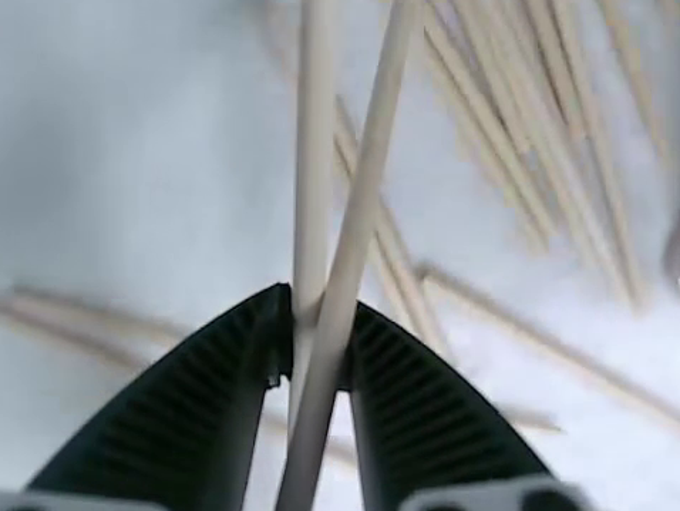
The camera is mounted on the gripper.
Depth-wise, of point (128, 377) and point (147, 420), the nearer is point (147, 420).
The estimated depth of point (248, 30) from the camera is 0.186 m.
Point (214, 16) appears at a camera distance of 0.185 m.
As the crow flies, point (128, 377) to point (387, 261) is 0.095 m.
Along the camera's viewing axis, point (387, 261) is 0.210 m out.
